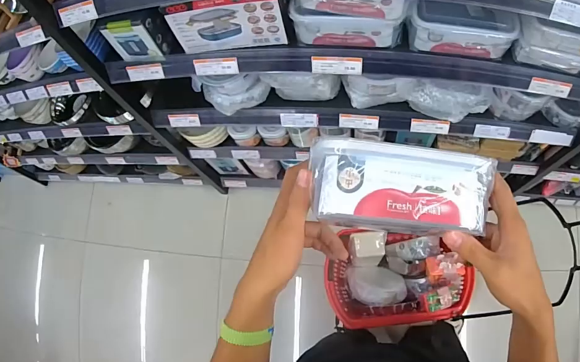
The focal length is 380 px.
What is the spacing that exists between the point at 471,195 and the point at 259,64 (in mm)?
571

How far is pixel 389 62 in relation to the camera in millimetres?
669

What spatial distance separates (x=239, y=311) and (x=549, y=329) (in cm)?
32.2

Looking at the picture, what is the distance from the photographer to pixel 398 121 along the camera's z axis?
89.9 centimetres

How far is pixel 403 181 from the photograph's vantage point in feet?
1.072

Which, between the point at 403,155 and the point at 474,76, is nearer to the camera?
the point at 403,155

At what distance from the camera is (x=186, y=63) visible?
2.530ft

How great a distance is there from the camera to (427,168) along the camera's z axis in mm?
325

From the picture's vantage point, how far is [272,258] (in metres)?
0.368

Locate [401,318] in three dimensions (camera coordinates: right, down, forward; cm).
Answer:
(35.4, 45.6, 115.4)

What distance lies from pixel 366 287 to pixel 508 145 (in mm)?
624

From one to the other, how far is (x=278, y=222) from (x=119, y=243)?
166.2cm

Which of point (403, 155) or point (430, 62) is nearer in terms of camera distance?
point (403, 155)

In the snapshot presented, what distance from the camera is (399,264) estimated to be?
47.85 inches

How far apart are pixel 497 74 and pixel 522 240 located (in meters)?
0.437

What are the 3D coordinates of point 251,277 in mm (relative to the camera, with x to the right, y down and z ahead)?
(-41, 96, 375)

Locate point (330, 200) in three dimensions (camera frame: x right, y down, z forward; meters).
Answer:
(0.036, 0.017, 0.337)

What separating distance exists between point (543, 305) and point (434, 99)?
0.579 meters

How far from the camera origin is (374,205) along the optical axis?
0.328 m

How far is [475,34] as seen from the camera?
0.584m
